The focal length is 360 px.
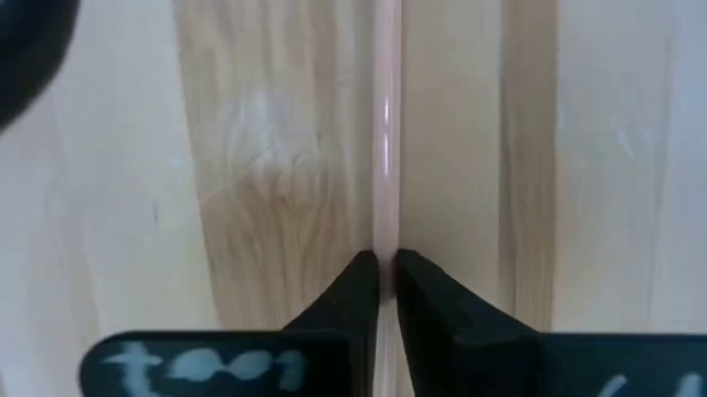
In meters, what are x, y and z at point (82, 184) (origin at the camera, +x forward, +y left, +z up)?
(0.093, 0.072, 0.005)

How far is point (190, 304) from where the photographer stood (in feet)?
0.318

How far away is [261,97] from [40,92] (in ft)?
0.191

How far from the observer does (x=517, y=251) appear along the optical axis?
0.085 metres

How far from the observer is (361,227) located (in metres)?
0.088

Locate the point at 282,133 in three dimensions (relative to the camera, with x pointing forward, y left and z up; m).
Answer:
(0.085, 0.017, 0.016)

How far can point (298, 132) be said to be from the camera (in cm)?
8.5

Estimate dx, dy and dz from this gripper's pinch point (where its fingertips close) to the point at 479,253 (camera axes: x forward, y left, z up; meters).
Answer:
(-0.024, -0.020, 0.007)

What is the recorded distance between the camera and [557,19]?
2.93 inches

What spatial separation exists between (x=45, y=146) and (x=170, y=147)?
0.035 m

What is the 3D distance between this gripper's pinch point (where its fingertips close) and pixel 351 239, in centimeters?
2.6

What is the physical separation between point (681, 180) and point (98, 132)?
138mm

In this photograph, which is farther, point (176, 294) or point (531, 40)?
point (176, 294)

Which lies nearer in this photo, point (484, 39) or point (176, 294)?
point (484, 39)

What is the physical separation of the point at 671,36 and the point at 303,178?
84 millimetres

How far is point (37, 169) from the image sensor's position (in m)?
0.094

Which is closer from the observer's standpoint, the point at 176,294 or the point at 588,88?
the point at 588,88

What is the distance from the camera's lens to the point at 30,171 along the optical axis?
3.71 inches

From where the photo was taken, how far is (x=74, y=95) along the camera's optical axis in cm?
8.9

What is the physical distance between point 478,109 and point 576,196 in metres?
0.030

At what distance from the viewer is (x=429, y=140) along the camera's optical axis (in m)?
0.082

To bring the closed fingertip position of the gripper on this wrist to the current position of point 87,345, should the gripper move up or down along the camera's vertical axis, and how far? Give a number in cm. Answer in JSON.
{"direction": "down", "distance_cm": 2.3}

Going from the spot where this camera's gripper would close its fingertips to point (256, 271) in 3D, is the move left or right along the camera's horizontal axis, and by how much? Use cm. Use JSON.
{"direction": "left", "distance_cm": 3.6}

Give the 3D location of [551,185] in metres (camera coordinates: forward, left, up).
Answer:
(0.081, -0.045, 0.004)

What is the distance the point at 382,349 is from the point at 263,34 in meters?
0.084
